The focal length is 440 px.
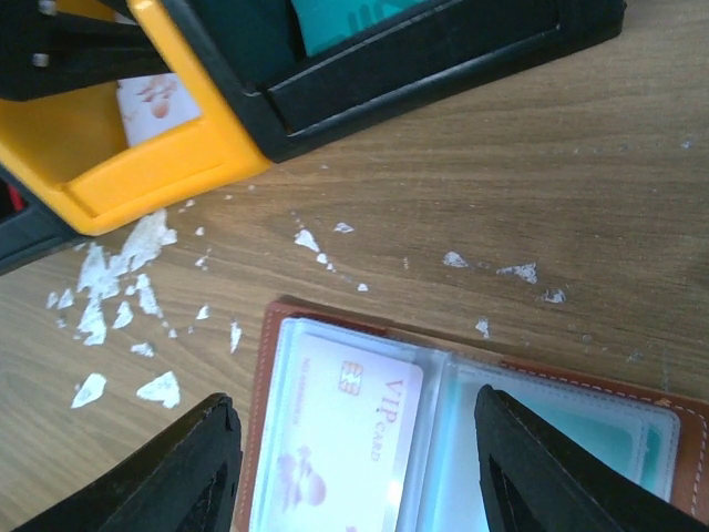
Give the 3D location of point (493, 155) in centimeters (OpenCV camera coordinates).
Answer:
(4.9, -4.0, 15.4)

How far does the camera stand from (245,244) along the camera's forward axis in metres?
0.208

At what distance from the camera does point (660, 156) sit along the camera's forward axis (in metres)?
0.130

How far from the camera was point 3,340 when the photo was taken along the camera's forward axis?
0.316m

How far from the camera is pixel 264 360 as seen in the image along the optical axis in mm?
189

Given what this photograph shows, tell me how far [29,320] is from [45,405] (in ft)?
0.203

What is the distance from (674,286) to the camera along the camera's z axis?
0.125m

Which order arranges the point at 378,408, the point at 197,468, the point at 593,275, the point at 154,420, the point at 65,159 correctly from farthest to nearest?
the point at 154,420, the point at 65,159, the point at 378,408, the point at 593,275, the point at 197,468

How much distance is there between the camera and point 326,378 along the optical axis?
0.168 metres

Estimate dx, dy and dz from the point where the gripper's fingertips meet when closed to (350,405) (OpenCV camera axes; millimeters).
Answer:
(-3, 18, 66)

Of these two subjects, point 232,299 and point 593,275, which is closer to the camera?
point 593,275

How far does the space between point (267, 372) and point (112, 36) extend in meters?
0.164

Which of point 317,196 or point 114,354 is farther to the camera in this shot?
point 114,354

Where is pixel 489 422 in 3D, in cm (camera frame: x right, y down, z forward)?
(2.8, 3.3, 9.2)

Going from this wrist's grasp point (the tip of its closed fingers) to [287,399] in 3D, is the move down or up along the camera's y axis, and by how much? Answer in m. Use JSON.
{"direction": "down", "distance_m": 0.021}

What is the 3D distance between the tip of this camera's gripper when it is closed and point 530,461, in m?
0.038

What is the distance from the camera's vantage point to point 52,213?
0.215m

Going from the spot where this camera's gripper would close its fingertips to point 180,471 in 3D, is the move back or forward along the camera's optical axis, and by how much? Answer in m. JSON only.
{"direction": "back", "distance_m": 0.028}

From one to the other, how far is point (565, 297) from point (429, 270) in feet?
0.155

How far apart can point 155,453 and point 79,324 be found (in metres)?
0.250

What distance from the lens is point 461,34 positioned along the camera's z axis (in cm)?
12.6

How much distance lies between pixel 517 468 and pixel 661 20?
0.465 feet

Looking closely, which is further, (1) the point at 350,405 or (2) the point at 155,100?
(2) the point at 155,100

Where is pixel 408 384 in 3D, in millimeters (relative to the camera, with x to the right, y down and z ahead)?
(18, 41, 152)

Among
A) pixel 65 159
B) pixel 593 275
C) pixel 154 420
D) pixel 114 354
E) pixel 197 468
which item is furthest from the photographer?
pixel 114 354

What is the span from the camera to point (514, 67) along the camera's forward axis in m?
0.132

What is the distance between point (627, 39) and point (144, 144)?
182 millimetres
